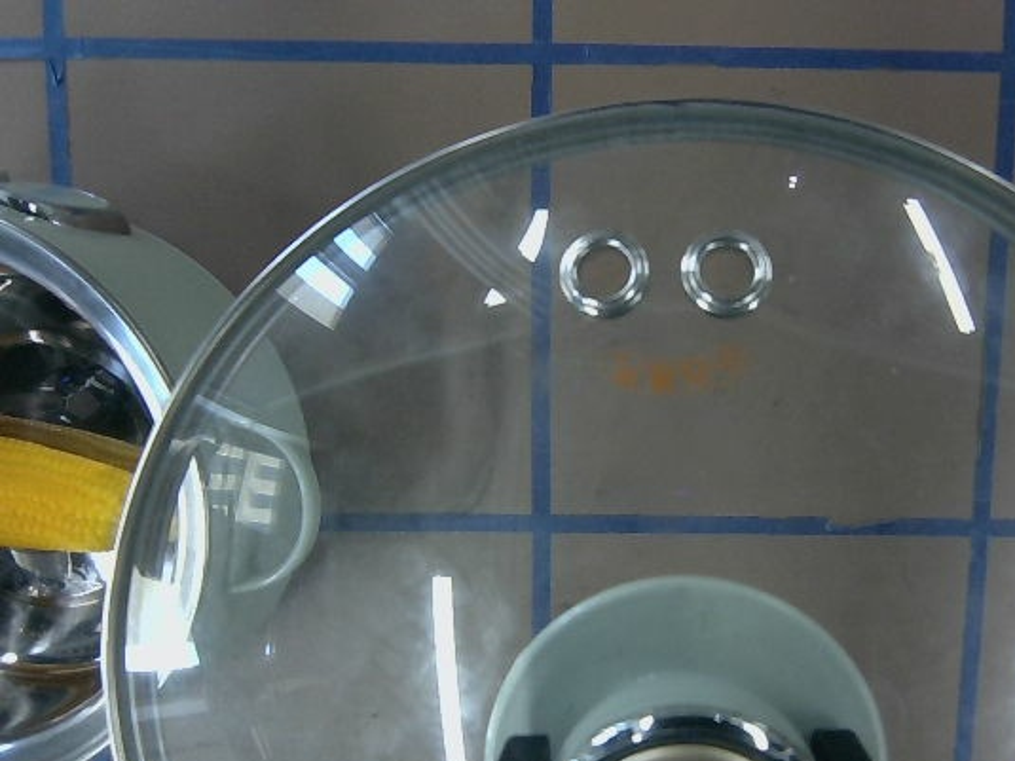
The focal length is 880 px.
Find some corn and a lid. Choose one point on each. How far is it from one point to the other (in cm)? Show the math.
Corn: pixel (61, 498), depth ≈ 37.2 cm
Lid: pixel (959, 482), depth ≈ 46.5 cm
Difference across the image ≈ 41.8 cm
Depth difference = 46.5 - 37.2 = 9.3 cm
Distance = √(difference across the image² + depth difference²) = √(41.8² + 9.3²) = 42.8 cm
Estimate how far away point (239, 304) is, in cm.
18.5
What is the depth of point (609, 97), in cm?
43.5
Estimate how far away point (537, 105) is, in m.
0.436
